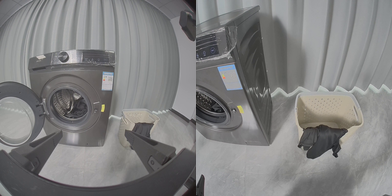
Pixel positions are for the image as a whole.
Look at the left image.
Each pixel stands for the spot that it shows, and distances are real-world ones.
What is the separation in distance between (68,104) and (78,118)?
27.6cm

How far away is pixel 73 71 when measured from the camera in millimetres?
351

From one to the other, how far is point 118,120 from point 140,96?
1.892 ft

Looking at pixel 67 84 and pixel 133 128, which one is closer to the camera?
pixel 67 84

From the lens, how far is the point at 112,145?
641mm

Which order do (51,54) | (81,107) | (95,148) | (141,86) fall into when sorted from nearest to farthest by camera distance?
(51,54) < (95,148) < (81,107) < (141,86)

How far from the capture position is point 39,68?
31.5cm

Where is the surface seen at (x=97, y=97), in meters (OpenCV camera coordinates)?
(0.000, -0.004, 0.424)

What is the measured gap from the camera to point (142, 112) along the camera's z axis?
29.80 inches

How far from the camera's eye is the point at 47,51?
685 millimetres

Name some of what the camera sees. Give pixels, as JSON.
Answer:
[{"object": "round recessed screw", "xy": [151, 162]}]

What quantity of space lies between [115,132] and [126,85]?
69.6 centimetres

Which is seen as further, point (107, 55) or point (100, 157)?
point (100, 157)

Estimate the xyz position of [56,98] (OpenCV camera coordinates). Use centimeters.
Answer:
(-36.9, 0.9, 52.2)

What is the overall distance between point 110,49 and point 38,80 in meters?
0.92

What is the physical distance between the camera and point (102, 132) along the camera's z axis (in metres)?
0.53

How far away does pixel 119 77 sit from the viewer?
98.4 cm

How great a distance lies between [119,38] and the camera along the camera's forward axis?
0.79 m
